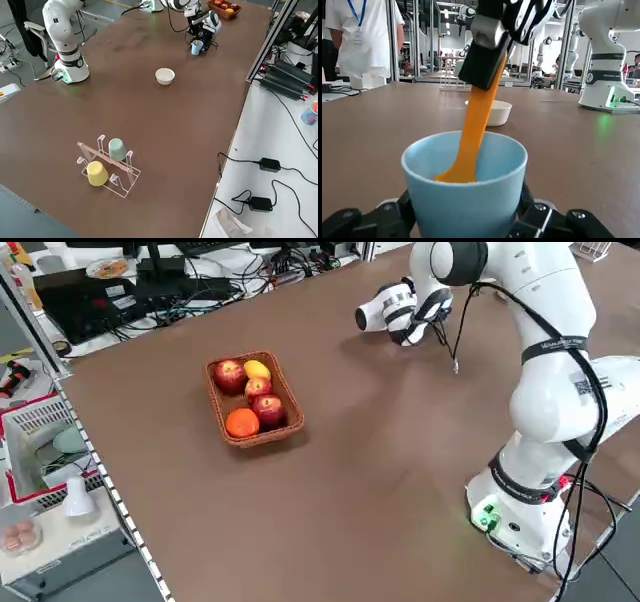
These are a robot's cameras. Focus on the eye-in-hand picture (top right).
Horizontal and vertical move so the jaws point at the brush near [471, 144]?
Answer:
Roughly 0.1 inches right and 1.4 inches up.
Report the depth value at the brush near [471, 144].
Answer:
That's 5.4 inches.
